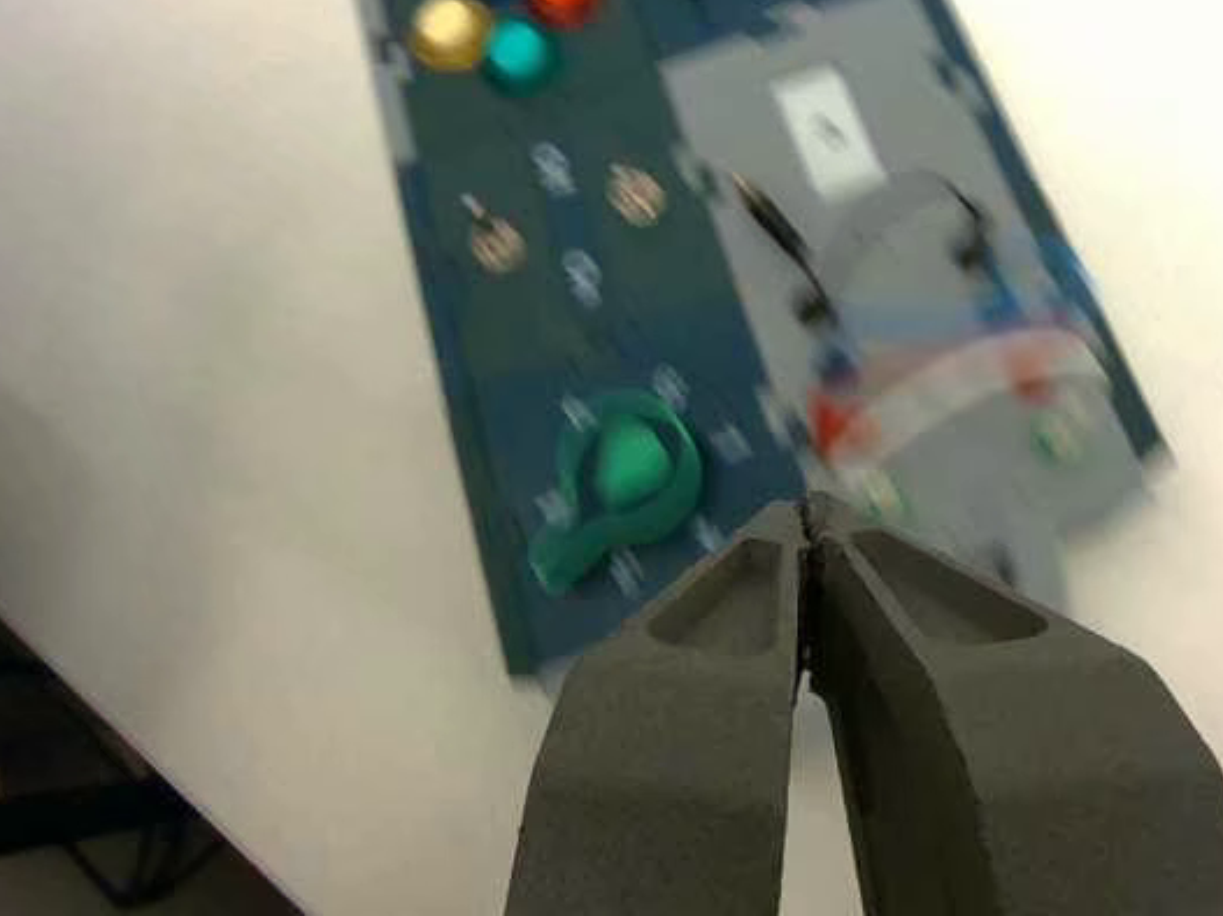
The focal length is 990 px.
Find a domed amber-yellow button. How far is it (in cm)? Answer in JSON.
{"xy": [449, 29], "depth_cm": 38.7}
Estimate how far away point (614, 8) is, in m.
0.39
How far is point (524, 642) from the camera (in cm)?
31.1
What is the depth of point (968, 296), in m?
0.33
